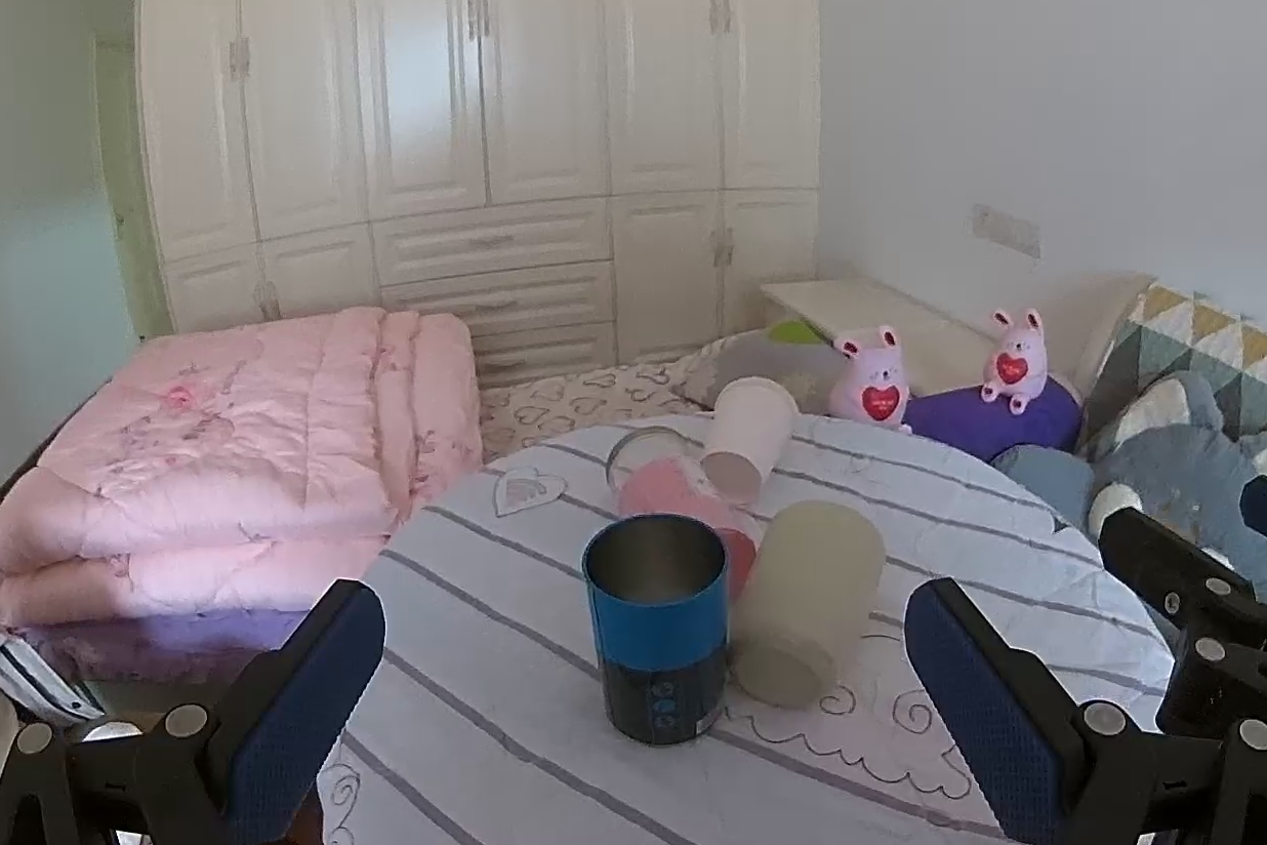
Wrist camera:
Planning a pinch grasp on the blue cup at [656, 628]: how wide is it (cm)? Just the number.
5.9
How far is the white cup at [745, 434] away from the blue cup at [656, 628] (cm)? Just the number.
24.6
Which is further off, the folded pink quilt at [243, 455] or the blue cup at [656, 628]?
folded pink quilt
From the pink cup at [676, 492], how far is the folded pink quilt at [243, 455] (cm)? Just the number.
77.0
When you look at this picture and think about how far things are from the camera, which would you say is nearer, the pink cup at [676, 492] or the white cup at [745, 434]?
pink cup
